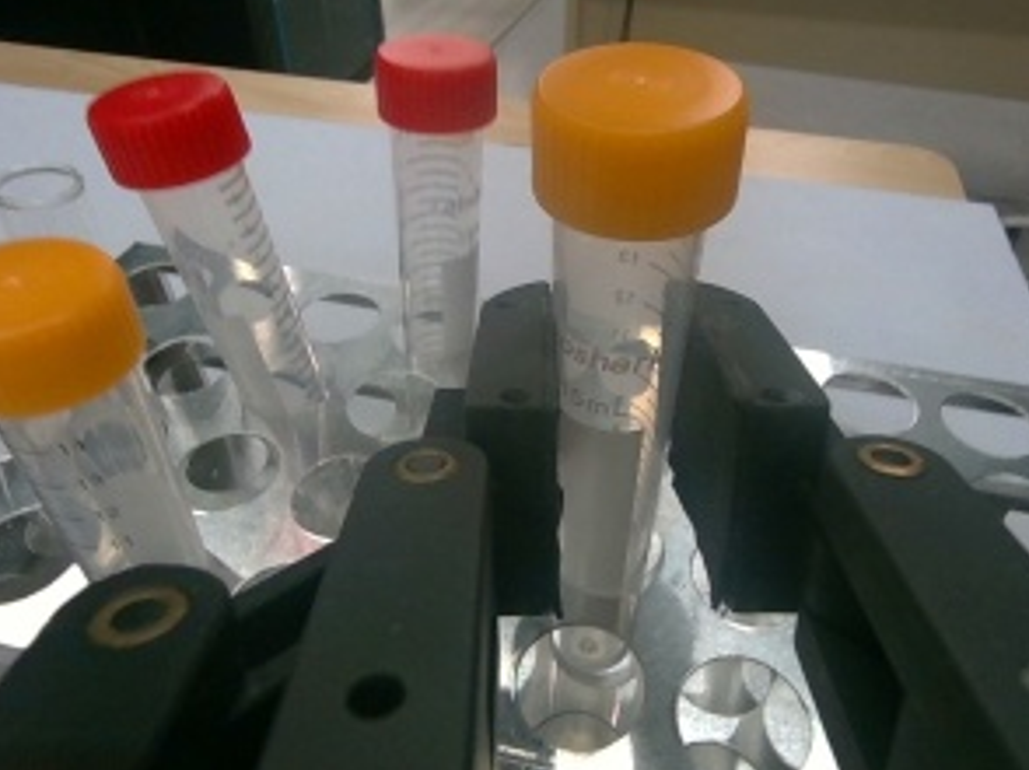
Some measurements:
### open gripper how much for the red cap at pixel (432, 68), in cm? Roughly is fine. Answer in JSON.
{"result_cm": 2}

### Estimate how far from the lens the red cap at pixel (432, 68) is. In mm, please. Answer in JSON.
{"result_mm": 125}

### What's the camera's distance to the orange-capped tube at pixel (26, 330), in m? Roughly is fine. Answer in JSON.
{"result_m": 0.08}

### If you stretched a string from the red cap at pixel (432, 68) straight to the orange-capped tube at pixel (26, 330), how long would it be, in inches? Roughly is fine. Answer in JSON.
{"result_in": 3}

